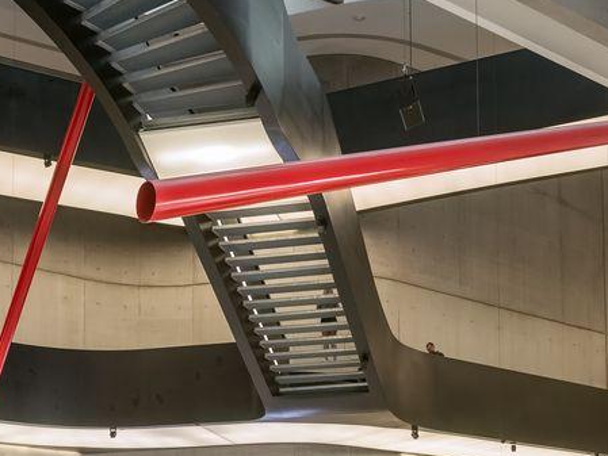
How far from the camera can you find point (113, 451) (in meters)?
24.2

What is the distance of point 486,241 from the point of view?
25999 millimetres

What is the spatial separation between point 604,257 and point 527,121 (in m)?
11.6

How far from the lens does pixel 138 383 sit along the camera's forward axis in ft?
71.3

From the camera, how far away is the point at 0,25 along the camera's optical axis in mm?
22309

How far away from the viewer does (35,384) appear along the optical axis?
69.9 ft

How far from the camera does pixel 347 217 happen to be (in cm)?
1630

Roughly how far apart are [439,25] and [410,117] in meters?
10.9

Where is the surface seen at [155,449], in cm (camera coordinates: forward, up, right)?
(2427, -413, -277)

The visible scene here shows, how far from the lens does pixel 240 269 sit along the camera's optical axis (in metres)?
17.3

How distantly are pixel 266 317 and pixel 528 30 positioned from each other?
659 cm

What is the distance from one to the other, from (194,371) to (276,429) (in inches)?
72.3

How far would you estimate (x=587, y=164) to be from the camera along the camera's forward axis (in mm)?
19483

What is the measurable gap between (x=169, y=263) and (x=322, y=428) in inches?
213

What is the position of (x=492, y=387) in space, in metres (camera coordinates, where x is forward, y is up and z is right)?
(22.18, -2.72, 3.20)

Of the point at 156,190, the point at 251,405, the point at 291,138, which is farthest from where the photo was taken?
the point at 251,405

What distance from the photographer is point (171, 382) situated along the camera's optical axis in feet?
70.3

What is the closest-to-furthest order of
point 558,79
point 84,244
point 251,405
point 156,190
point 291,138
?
point 156,190
point 291,138
point 558,79
point 251,405
point 84,244

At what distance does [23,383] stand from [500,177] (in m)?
8.33

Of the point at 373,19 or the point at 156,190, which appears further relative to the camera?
the point at 373,19

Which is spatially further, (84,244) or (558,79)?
(84,244)

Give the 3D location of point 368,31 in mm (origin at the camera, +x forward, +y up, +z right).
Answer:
(23623, 3494, 1160)

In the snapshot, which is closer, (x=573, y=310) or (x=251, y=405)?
(x=251, y=405)
